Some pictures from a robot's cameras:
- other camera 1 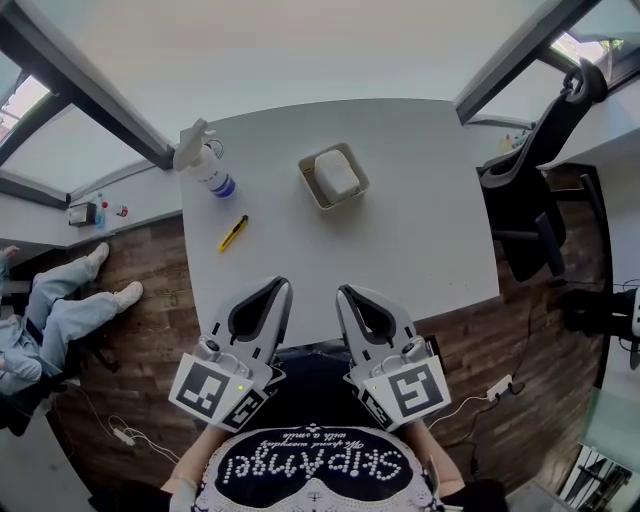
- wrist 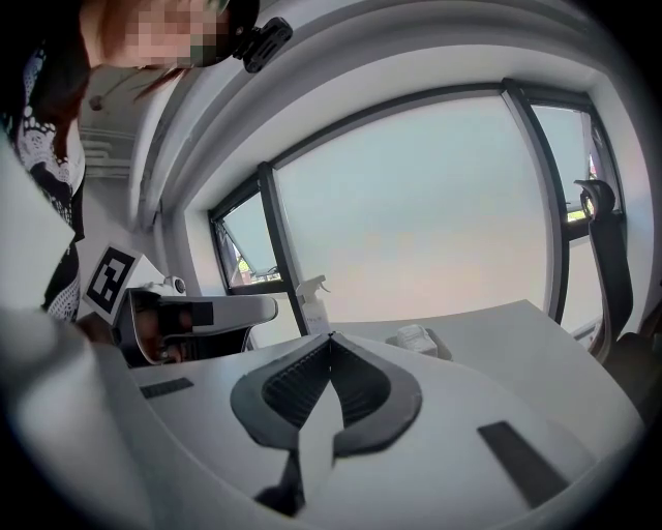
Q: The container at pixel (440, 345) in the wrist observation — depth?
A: 27.0 centimeters
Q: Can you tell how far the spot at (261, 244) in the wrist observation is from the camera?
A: 140.8 centimeters
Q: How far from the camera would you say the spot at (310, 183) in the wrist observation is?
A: 94.5 centimeters
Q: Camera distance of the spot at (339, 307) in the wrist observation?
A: 103.0 centimeters
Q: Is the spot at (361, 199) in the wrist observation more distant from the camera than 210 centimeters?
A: Nope
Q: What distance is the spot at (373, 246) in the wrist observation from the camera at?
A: 86.3 centimeters
